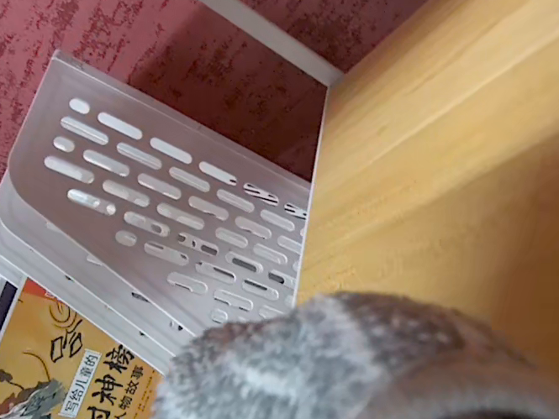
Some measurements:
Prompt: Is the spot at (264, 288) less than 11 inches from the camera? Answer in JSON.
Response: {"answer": false}

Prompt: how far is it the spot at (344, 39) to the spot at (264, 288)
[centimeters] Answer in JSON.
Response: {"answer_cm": 20.3}

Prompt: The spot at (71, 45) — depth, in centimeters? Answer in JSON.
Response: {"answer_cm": 52.3}

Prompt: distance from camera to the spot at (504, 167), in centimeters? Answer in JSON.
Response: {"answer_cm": 15.1}

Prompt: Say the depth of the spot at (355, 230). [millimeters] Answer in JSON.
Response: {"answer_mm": 210}

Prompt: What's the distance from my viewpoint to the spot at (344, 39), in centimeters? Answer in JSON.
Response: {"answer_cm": 46.5}

